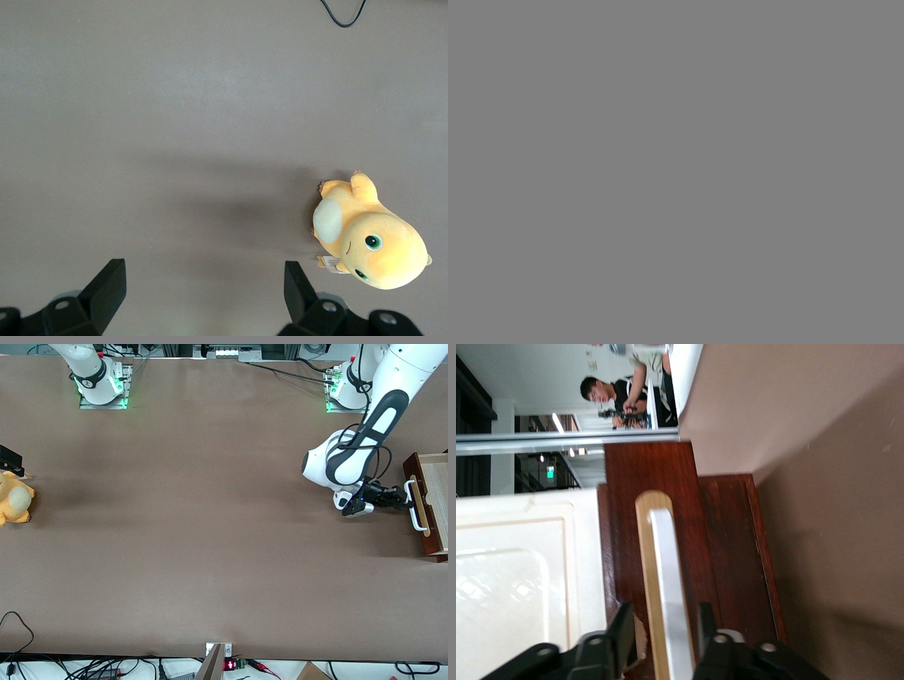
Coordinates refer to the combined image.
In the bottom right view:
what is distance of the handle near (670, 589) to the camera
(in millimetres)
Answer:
That's 181 millimeters.
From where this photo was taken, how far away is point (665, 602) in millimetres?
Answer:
About 179 millimeters.
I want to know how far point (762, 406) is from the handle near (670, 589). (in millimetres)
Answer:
approx 241 millimeters
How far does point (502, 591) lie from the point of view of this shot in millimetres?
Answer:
Maybe 299 millimeters.
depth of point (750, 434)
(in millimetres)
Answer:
351 millimeters, roughly.
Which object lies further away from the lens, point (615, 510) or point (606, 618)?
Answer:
Farther: point (606, 618)
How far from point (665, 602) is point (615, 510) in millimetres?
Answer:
Roughly 85 millimeters.
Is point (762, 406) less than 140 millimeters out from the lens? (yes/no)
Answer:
No.
